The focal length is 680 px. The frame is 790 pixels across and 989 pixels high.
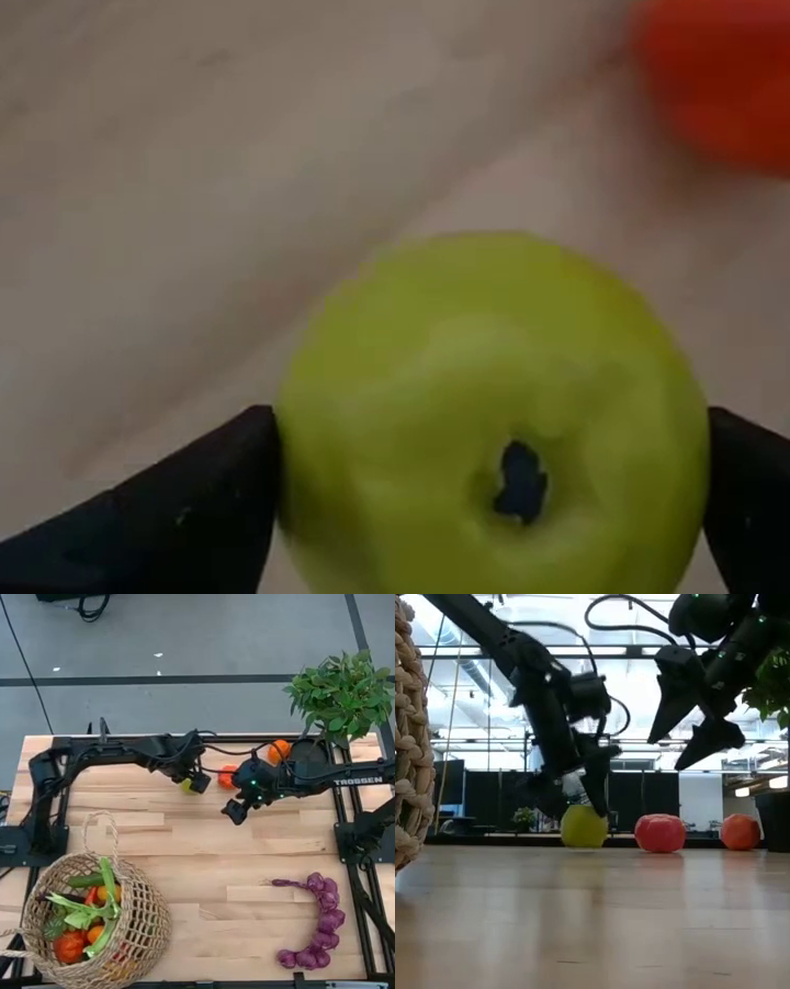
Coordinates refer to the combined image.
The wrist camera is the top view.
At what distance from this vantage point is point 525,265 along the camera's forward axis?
95 millimetres

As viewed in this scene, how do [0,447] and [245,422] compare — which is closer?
[245,422]

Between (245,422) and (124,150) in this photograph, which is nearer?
(245,422)

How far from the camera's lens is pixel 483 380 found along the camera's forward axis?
8.4 centimetres

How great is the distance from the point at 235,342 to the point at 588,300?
88 mm

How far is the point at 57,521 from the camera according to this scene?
0.068 metres

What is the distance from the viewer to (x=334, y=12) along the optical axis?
160mm

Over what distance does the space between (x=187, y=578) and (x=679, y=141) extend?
0.155 metres

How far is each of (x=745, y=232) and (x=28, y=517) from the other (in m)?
0.184

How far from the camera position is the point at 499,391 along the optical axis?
0.084 metres

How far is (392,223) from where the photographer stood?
0.160 metres

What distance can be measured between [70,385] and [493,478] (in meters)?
0.104

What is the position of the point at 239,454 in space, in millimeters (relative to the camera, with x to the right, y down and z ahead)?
(-20, 20, 87)

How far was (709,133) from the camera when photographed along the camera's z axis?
14.0 centimetres

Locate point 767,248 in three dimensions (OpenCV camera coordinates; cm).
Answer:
(9.9, -1.3, 17.5)

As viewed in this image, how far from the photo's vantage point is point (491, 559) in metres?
0.083

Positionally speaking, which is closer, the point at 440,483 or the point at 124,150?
the point at 440,483
